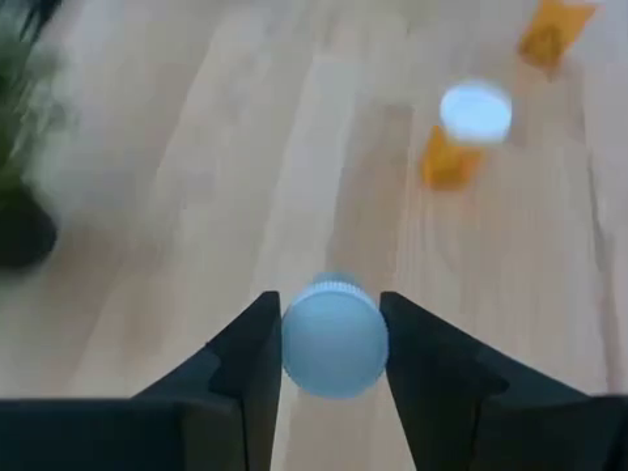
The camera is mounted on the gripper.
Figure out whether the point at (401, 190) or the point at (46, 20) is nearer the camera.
point at (401, 190)

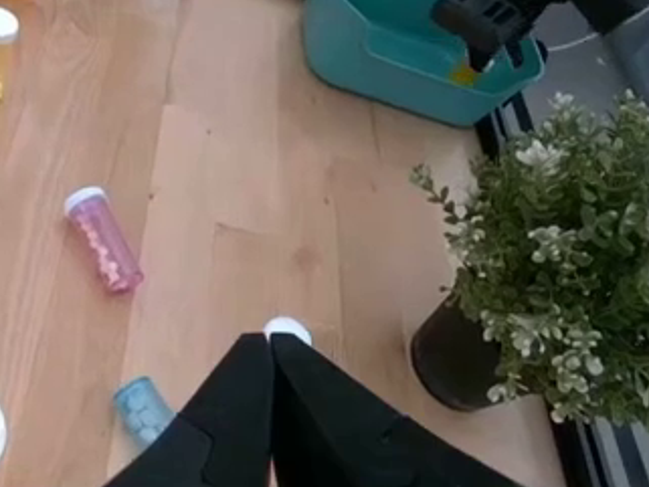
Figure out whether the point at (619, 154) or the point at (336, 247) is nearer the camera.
point at (619, 154)

